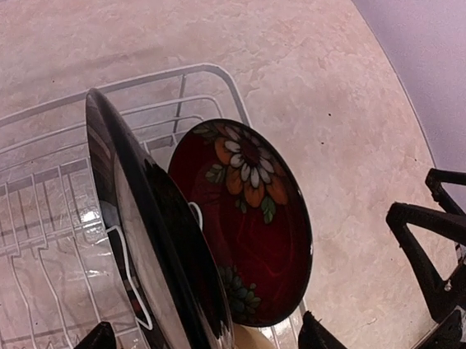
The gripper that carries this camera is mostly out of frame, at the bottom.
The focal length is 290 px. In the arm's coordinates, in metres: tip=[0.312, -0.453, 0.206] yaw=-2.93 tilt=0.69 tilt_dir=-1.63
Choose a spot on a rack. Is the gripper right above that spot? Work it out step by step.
Rack: pixel (30, 277)
Where the gripper would land: (207, 335)
Error right in the picture ~ -0.141 m
Error up in the picture ~ -0.001 m
Picture right, in the arm's axes = (cos(yaw), sin(yaw)) = (cos(-2.93), sin(-2.93)) = (-0.978, -0.210)
Picture up, in the arm's axes = (-sin(yaw), cos(yaw)) = (0.210, -0.978)
Move = error right * picture right + error up * picture up = -0.141 * (-0.978, -0.210) + (-0.001) * (0.210, -0.978) = (0.138, 0.031) m
Goal = tip + move = (0.312, -0.453) + (0.138, 0.031) = (0.450, -0.422) m
Length of the move = sqrt(0.138**2 + 0.031**2) = 0.141 m
Lined up (within 0.02 m)? 0.141 >= 0.02, so no
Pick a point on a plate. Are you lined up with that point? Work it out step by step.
Plate: pixel (227, 169)
Where the gripper would land: (207, 335)
Error right in the picture ~ 0.038 m
Error up in the picture ~ 0.088 m
Picture right, in the arm's axes = (cos(yaw), sin(yaw)) = (cos(-2.93), sin(-2.93)) = (-0.978, -0.210)
Picture up, in the arm's axes = (-sin(yaw), cos(yaw)) = (0.210, -0.978)
Move = error right * picture right + error up * picture up = 0.038 * (-0.978, -0.210) + 0.088 * (0.210, -0.978) = (-0.019, -0.094) m
Goal = tip + move = (0.312, -0.453) + (-0.019, -0.094) = (0.293, -0.547) m
Length of the move = sqrt((-0.019)**2 + (-0.094)**2) = 0.096 m
Lined up (within 0.02 m)? 0.096 >= 0.02, so no
